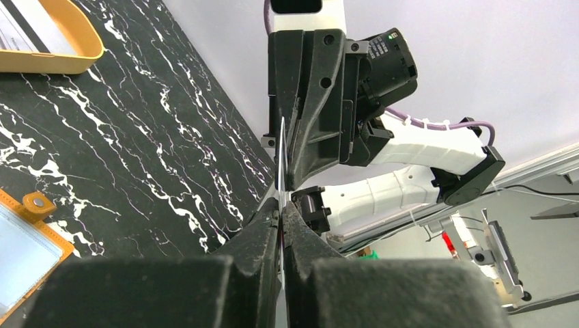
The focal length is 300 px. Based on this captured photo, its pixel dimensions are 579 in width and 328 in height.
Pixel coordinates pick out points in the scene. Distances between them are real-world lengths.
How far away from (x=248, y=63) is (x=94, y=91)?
40.8 centimetres

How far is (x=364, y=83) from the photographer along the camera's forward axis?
0.292 metres

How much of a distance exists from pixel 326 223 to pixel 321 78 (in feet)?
1.159

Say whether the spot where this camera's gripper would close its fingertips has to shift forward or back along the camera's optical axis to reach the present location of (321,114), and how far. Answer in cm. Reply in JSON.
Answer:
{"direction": "forward", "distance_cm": 7.6}

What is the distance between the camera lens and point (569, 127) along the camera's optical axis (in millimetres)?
658

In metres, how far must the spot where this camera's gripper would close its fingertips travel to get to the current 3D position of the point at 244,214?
0.444

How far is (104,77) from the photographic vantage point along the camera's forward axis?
436 millimetres

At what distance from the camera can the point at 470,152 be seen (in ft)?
1.380

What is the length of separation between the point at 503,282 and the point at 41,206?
0.866m

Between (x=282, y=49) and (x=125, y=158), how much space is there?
0.965 ft

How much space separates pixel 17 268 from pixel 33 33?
266 mm

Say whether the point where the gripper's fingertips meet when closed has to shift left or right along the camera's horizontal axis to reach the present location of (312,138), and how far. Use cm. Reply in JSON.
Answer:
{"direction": "right", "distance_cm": 2.2}

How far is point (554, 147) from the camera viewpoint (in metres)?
0.680

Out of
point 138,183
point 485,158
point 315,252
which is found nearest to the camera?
point 315,252

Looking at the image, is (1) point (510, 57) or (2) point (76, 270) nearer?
(2) point (76, 270)

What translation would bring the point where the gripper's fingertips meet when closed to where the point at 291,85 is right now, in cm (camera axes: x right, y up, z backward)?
(0.8, 7.5, -6.1)

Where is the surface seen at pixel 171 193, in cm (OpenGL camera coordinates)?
(-17.0, -4.0, -44.5)

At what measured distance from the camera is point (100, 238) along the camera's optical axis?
1.065ft

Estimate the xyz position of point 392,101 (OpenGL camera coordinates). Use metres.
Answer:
(0.120, 0.072, -0.325)

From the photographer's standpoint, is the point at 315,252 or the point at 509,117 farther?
the point at 509,117

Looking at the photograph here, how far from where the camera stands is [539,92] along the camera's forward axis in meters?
0.642

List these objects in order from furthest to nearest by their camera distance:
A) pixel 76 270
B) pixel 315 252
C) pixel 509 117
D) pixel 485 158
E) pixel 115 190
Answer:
1. pixel 509 117
2. pixel 485 158
3. pixel 115 190
4. pixel 315 252
5. pixel 76 270

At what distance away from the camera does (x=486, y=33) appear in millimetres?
618

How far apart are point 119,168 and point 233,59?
0.462 m

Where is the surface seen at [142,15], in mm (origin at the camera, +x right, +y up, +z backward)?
(-290, 309, -596)

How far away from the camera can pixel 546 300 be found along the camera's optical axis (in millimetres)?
2324

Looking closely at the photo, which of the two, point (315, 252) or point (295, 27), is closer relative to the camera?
point (315, 252)
